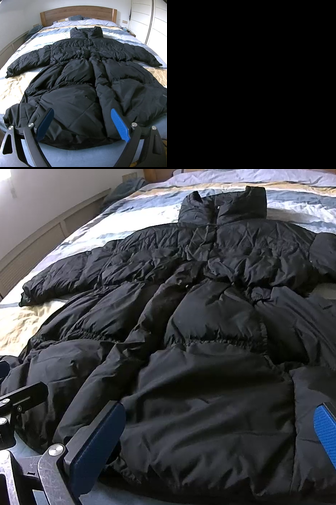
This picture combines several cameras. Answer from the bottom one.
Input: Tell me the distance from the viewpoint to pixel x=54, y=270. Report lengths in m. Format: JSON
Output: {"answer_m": 0.571}
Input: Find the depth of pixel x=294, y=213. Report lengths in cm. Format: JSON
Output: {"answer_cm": 61.2}
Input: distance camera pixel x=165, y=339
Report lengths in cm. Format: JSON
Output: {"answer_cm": 29.4}
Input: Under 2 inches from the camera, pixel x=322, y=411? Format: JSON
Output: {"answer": false}
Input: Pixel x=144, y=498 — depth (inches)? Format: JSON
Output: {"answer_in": 7.1}
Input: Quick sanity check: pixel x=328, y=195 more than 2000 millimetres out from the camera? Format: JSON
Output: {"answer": false}
